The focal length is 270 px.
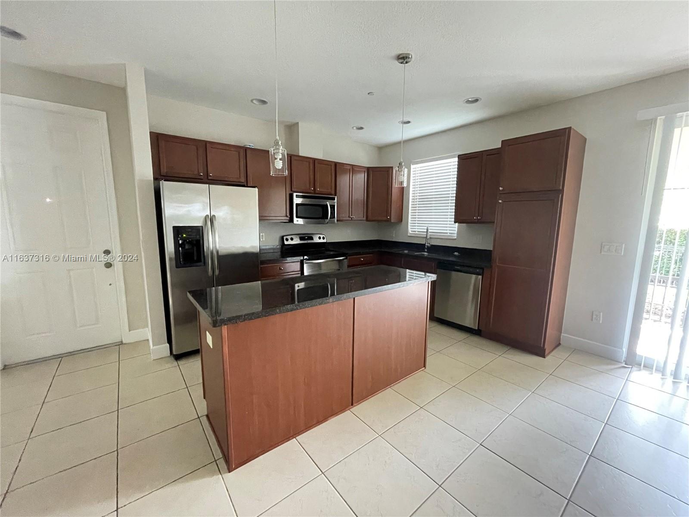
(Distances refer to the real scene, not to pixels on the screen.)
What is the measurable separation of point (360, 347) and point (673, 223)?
10.2 ft

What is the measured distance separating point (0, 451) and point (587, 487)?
346 cm

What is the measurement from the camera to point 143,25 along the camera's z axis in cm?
193

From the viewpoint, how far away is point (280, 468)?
158cm

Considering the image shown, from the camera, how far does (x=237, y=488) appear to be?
1461 mm

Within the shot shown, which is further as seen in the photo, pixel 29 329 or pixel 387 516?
pixel 29 329

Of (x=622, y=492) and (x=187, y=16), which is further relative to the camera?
(x=187, y=16)

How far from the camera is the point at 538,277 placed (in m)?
2.84

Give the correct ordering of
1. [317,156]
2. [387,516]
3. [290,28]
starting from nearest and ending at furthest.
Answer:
[387,516] < [290,28] < [317,156]

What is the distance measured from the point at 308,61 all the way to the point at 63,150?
258 cm

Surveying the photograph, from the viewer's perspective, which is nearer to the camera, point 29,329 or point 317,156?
point 29,329

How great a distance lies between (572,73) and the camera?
8.08ft

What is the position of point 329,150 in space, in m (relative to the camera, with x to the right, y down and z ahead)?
(-0.26, -1.85, 4.63)

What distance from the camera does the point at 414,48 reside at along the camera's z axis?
7.06 feet

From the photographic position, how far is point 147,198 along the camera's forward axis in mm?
2648

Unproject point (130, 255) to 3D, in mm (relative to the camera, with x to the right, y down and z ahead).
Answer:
(-2451, -32, 3105)

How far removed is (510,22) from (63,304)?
4662 mm

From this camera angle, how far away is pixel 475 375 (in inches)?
100

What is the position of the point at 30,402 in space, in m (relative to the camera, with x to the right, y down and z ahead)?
(-2.46, 1.12, 2.12)

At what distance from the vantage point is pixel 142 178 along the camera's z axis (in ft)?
8.56

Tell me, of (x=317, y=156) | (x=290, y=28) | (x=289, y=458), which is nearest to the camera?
(x=289, y=458)

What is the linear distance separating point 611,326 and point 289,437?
336cm

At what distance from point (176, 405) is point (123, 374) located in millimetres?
871
